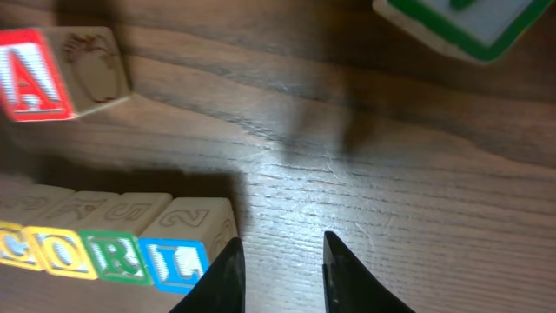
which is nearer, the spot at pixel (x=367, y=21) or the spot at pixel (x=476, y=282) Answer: The spot at pixel (x=367, y=21) is nearer.
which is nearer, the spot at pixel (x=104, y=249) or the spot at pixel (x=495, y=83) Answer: The spot at pixel (x=495, y=83) is nearer.
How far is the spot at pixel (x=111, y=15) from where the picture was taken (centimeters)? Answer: 10.9 cm, roughly.
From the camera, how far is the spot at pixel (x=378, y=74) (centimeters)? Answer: Around 9.7 cm.
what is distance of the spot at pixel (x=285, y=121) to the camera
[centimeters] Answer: Approximately 11.2 cm.
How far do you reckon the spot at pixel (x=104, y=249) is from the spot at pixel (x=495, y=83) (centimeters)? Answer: Estimated: 16.2 cm.
